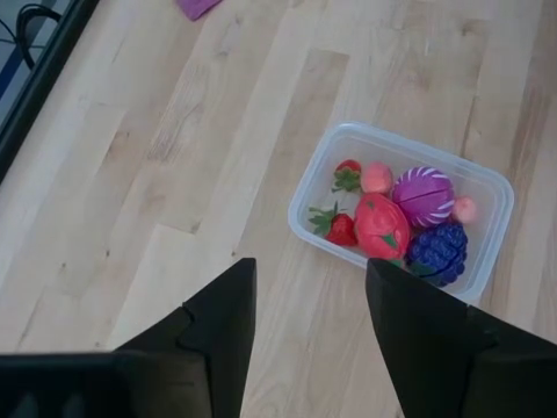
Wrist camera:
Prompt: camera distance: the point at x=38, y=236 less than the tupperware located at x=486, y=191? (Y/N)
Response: N

